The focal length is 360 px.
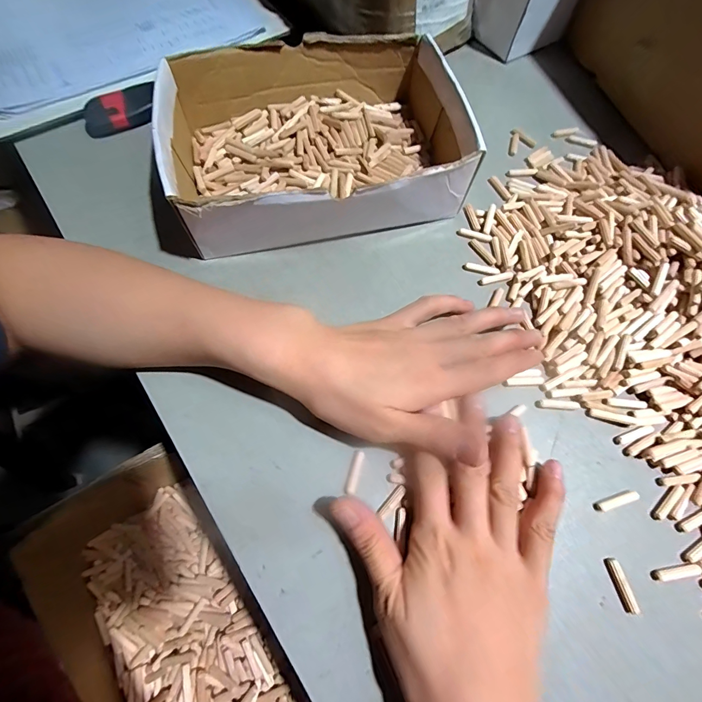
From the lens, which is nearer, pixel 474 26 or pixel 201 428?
pixel 201 428

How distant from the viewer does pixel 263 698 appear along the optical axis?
0.933ft

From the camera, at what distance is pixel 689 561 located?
0.758 feet

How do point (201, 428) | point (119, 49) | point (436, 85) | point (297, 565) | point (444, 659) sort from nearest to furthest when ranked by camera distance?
point (444, 659) → point (297, 565) → point (201, 428) → point (436, 85) → point (119, 49)

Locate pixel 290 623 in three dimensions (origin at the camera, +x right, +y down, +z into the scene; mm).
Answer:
(-36, 162, 214)

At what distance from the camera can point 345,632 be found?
0.214 meters

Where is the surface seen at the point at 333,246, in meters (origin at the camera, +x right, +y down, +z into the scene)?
(-0.015, -0.092, 0.316)

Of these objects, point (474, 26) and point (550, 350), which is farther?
point (474, 26)

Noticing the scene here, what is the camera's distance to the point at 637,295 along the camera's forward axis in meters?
0.286

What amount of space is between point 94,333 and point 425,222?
0.269 metres

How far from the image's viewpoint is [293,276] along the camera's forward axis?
0.303 m

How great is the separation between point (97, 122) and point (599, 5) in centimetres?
53.7

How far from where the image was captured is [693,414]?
25.9 cm

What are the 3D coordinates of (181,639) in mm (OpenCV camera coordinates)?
(-144, 244, 304)

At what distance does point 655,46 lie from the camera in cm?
35.7

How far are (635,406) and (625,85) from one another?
1.157 ft

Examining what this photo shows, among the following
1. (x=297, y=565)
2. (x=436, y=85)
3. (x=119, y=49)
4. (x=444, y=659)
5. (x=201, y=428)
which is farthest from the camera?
(x=119, y=49)

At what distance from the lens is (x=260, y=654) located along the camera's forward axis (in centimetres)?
29.4

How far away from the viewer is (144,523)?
14.00 inches

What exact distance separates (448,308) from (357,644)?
226 mm

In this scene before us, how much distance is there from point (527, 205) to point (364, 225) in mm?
155

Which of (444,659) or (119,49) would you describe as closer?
(444,659)

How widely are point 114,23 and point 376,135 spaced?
30.7 centimetres
